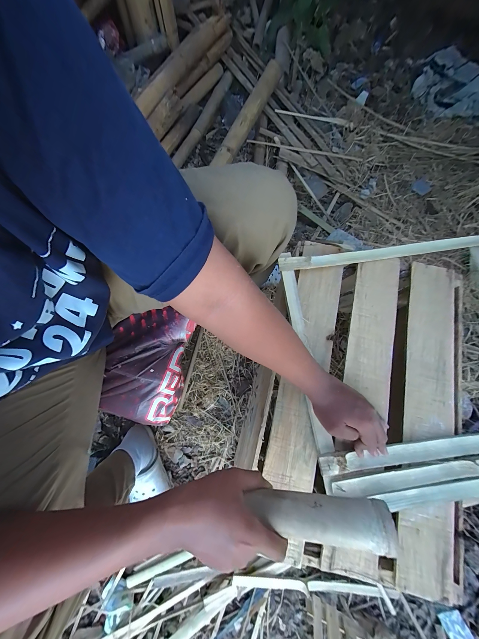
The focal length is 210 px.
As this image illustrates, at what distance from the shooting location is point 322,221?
88.0cm

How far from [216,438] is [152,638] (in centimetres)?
49.5

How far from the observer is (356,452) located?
36.8 cm

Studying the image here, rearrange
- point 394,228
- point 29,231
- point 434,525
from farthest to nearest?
point 394,228 → point 434,525 → point 29,231

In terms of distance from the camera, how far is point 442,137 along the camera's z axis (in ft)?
3.176

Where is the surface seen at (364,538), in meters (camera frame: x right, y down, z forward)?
(0.136, 0.237, 0.230)

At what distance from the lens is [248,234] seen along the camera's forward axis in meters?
0.279

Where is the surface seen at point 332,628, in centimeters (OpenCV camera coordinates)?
(24.0, 80.1, 55.2)

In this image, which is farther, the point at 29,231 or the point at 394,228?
the point at 394,228

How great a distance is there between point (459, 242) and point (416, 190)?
654mm

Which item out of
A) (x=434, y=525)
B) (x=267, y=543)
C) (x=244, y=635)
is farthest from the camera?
(x=244, y=635)

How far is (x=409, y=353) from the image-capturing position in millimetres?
432

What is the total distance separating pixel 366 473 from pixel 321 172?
102.2cm

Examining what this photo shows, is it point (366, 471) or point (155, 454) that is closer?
point (366, 471)

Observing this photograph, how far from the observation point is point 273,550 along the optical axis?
0.237 metres

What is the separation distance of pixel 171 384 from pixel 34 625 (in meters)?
0.332

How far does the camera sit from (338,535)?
0.776 ft

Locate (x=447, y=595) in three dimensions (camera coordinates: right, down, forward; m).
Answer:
(0.328, 0.434, 0.336)

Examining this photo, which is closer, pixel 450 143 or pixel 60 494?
pixel 60 494

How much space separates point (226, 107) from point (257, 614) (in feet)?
5.764

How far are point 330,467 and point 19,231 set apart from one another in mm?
489

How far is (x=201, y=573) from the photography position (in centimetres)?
58.2

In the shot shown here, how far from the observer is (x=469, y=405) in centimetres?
71.3
